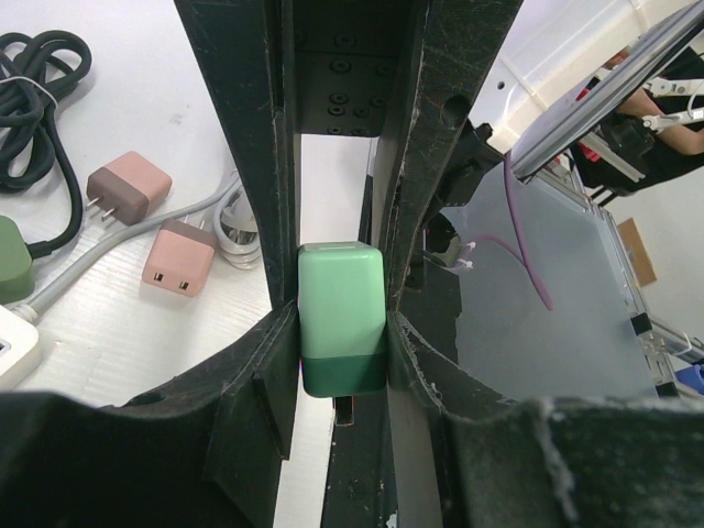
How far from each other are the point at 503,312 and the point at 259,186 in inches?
17.51

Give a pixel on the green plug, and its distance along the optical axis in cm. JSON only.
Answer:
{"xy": [341, 290], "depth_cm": 12.6}

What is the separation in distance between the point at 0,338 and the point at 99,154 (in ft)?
0.58

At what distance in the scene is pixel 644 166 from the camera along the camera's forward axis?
4.019 ft

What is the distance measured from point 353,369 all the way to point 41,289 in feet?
0.79

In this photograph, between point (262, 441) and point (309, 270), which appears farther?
point (309, 270)

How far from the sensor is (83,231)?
0.30m

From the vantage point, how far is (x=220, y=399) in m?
0.07

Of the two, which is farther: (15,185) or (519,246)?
(519,246)

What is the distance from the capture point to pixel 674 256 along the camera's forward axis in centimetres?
219.8

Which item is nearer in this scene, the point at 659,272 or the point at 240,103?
the point at 240,103

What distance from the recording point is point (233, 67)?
0.11 metres

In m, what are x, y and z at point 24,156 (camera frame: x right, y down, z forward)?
(-0.238, -0.080, 0.306)

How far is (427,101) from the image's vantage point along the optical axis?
4.60 inches

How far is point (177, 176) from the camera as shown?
1.218 feet

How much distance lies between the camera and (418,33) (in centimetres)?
10.6

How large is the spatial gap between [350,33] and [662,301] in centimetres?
263.9

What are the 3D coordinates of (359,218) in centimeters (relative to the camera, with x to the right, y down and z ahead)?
(0.3, -5.4, 46.8)
